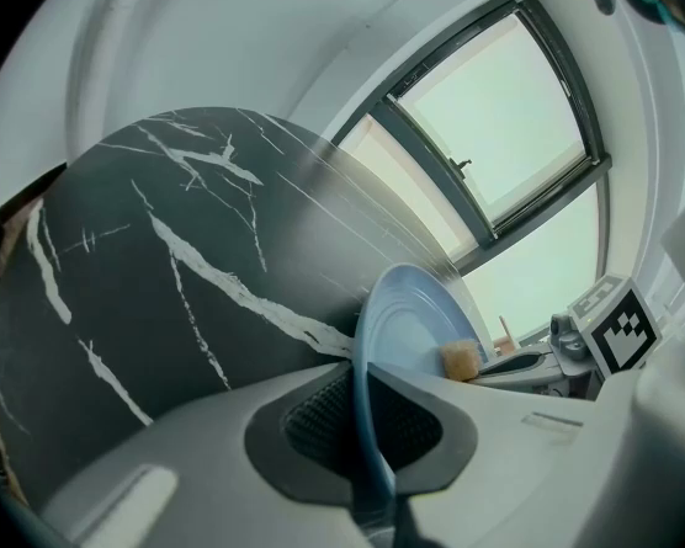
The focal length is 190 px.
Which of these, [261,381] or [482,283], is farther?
[482,283]

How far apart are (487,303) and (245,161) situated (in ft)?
5.085

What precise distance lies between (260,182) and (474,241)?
1.086m

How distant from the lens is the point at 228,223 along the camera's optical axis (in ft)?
0.376

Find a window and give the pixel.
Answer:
(504, 111)

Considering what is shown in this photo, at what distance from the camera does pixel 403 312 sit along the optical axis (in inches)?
6.52

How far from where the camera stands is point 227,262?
0.331 ft

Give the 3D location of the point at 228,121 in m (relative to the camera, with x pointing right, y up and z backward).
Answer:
(-0.151, 0.197, -0.181)

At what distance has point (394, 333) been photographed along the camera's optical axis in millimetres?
149

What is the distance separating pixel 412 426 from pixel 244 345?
0.087 meters

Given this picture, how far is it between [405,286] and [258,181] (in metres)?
0.175

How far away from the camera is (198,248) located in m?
0.093

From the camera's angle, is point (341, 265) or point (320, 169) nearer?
point (341, 265)

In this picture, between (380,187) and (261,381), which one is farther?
(380,187)

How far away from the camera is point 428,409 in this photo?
5.8cm

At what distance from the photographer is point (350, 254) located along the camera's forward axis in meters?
0.191

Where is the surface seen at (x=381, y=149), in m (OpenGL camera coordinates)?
(0.157, 0.524, -0.683)

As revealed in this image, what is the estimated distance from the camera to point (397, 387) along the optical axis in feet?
0.257
